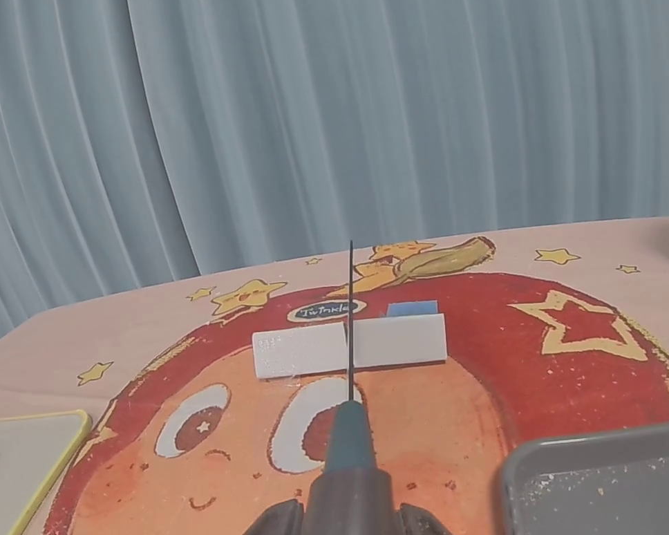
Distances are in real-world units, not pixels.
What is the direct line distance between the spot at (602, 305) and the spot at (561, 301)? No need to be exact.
3 centimeters
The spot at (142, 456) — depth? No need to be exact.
17 centimeters
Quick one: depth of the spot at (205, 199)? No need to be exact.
96 centimeters
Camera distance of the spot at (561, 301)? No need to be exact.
22 centimeters
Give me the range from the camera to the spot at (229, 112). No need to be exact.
87 centimeters
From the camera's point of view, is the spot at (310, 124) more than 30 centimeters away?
Yep
